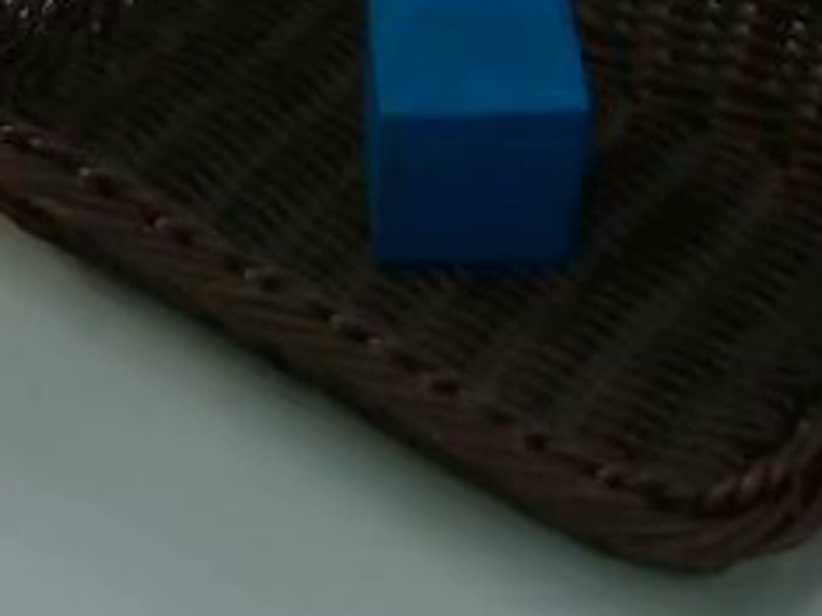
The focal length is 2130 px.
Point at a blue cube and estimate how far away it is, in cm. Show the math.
Pixel: (480, 110)
Edge pixels: (369, 122), (589, 122)
Apparent size = 589 - 369 = 220 px
True size ≈ 5.1 cm
Depth = focal length × true size / apparent size = 2130 × 5.1 / 220 = 49.4 cm
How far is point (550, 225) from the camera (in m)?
0.52
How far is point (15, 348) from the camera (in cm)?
53.3
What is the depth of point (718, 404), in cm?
49.4
